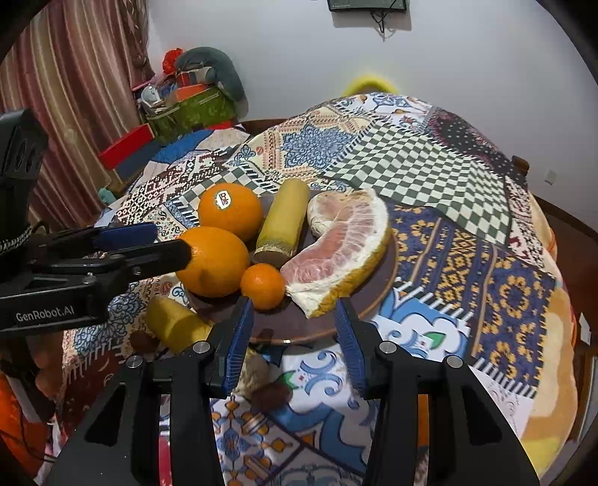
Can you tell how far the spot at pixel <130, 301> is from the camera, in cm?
Estimated at 19.5 cm.
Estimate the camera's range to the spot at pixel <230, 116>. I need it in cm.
145.8 cm, roughly.
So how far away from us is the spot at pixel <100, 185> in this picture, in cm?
125.3 cm or so.
